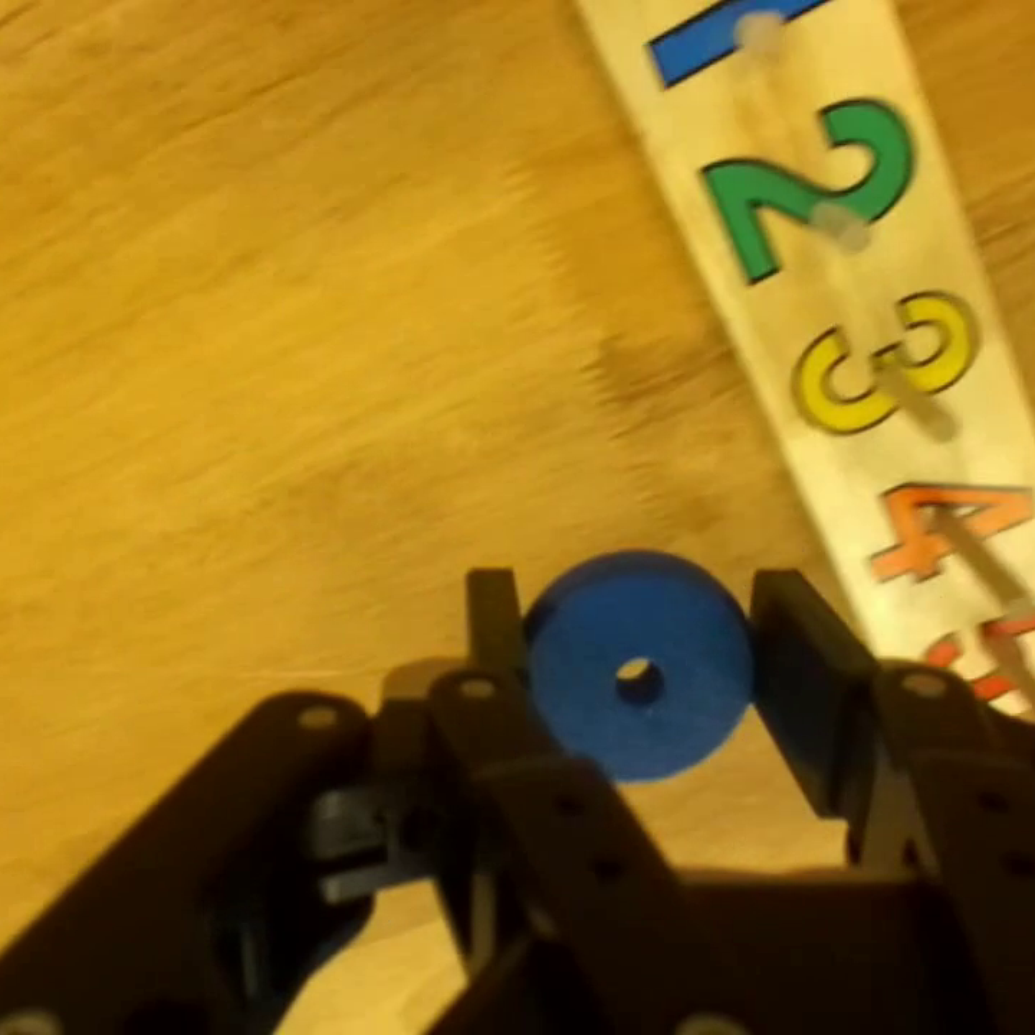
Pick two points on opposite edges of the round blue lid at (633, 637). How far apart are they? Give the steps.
Real size ≈ 3.7 cm
Edge pixels: (616, 554), (664, 777)
Size in the image = √((664 − 616)² + (777 − 554)²) = 228 px
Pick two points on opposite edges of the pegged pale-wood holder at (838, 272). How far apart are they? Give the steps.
Real size ≈ 5.5 cm
Edge pixels: (751, 383), (986, 277)
Size in the image = √((986 − 751)² + (383 − 277)²) = 258 px
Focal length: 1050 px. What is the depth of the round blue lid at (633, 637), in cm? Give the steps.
Depth = focal length × real size / size in the image = 1050 × 3.7 / 228 = 17.0 cm
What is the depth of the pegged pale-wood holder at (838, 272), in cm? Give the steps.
Depth = focal length × real size / size in the image = 1050 × 5.5 / 258 = 22.4 cm
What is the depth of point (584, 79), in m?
0.22
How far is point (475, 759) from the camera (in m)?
0.11
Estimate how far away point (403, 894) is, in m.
0.32
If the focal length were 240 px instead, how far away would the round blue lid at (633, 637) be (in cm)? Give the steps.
Depth = focal length × real size / size in the image = 240 × 3.7 / 228 = 3.9 cm
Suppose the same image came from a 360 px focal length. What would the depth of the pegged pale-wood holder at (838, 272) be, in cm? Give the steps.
Depth = focal length × real size / size in the image = 360 × 5.5 / 258 = 7.7 cm
